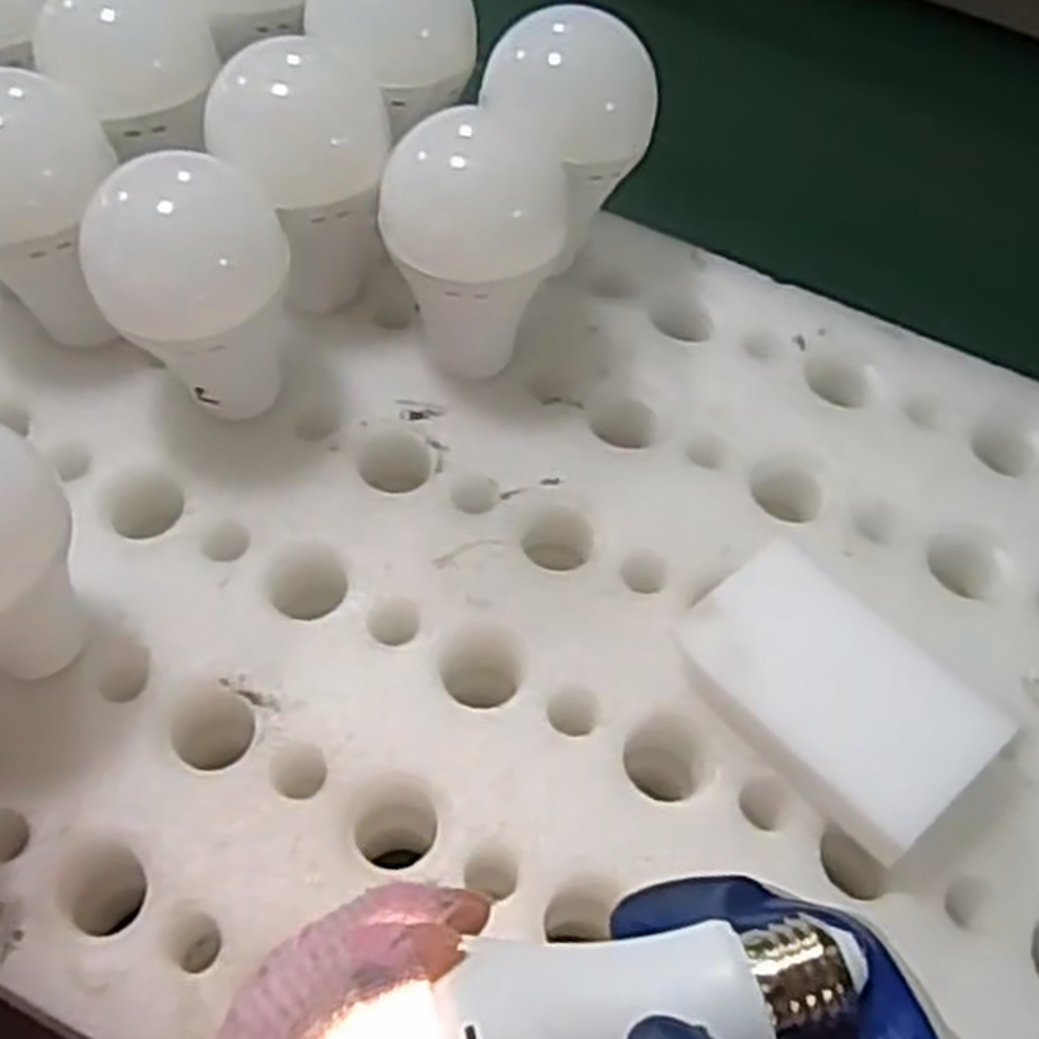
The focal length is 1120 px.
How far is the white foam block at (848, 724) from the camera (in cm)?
36.5
